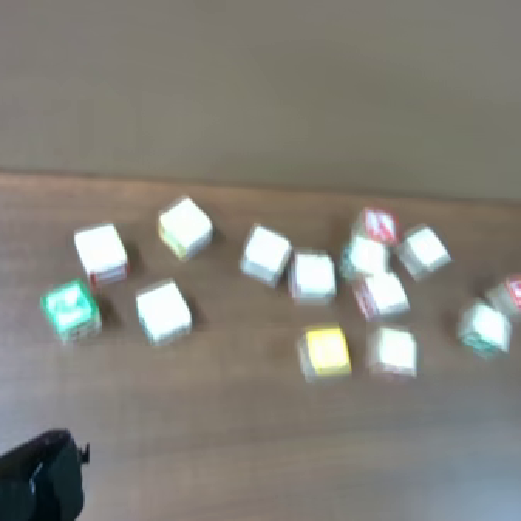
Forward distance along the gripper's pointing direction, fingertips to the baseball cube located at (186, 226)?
About 30.1 cm.
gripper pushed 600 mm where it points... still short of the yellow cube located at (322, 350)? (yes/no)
No.
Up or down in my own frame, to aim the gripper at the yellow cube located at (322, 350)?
Down.
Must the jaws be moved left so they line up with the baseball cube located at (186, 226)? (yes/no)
Yes.
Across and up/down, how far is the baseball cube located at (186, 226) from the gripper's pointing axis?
Left by 10.9 cm, down by 6.4 cm.
